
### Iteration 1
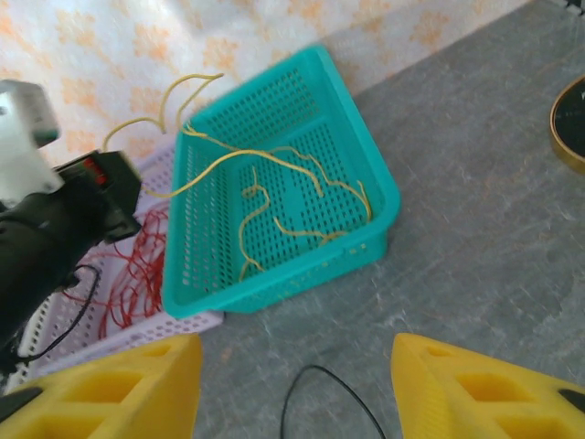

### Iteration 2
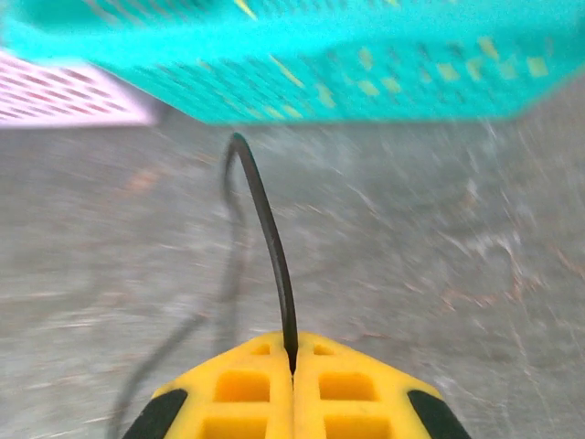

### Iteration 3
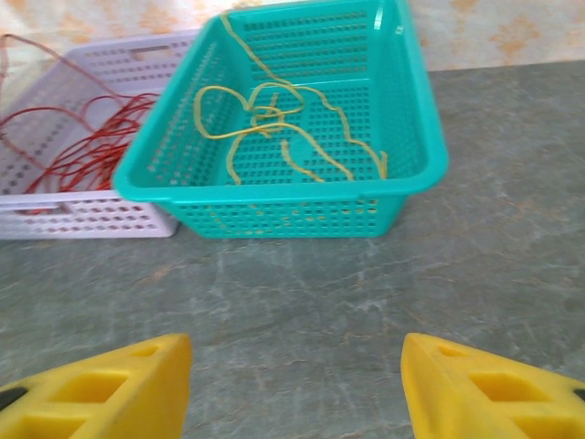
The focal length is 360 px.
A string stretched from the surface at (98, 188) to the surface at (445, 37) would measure 0.498 m.
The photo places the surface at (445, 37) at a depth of 0.490 m.
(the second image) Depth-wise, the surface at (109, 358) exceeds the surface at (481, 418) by 0.044 m.
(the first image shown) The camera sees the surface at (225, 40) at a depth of 0.506 m.
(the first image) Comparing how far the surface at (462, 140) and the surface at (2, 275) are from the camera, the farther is the surface at (462, 140).
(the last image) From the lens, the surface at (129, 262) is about 0.368 m away.
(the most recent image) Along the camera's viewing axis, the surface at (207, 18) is 0.516 m out.
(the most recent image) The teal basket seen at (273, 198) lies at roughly 0.252 m from the camera.
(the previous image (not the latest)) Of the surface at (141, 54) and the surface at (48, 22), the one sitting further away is the surface at (48, 22).
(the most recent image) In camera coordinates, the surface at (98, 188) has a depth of 0.430 m.
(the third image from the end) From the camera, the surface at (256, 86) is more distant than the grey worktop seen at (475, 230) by 0.174 m.
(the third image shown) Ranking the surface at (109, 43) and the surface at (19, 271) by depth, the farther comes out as the surface at (109, 43).
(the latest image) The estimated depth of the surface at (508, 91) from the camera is 0.460 m.
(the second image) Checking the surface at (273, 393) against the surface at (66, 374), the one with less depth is the surface at (273, 393).
